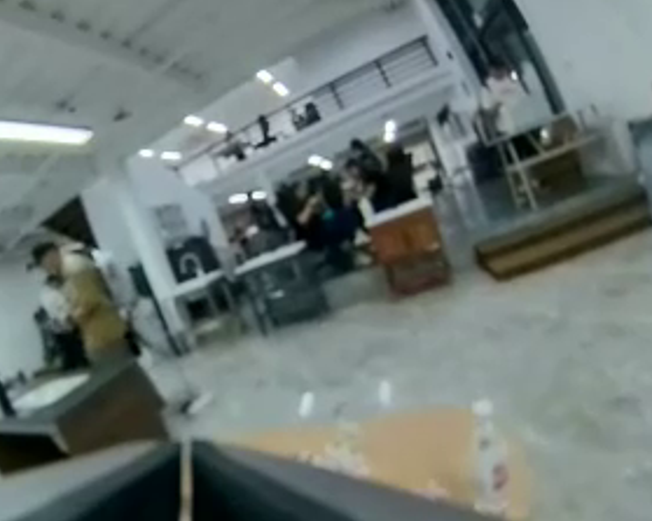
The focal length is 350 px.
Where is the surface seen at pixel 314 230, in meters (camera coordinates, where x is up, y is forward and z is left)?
(0.347, 4.109, 0.126)

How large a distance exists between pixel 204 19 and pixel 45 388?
9.858ft

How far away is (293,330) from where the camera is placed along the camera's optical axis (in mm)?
3557

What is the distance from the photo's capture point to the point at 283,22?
319.7cm

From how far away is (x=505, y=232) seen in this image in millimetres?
3460

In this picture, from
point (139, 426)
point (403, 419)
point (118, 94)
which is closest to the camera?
point (403, 419)

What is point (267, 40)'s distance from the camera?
3253mm

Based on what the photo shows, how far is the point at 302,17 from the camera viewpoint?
3.18 meters

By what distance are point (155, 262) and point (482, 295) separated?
3.48 metres

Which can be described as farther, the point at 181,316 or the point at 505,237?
the point at 181,316

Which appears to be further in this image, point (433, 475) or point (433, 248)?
point (433, 248)

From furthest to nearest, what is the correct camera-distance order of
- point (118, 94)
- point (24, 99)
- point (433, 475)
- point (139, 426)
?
point (118, 94), point (24, 99), point (139, 426), point (433, 475)

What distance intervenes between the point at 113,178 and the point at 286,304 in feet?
8.80

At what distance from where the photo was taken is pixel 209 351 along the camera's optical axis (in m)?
3.75

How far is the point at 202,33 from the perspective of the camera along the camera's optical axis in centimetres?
261.9

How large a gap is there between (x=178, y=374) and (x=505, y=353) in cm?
279.8

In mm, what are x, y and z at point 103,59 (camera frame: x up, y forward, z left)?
(1502, 1956, 1458)

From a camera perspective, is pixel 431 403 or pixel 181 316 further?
pixel 181 316

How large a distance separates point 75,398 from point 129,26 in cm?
261.2

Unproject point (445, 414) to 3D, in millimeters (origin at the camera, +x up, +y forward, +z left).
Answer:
(-392, 921, -329)

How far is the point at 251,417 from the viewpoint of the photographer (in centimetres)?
205.6

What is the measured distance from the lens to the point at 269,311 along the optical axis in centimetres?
391.9

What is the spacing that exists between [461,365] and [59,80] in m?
3.49
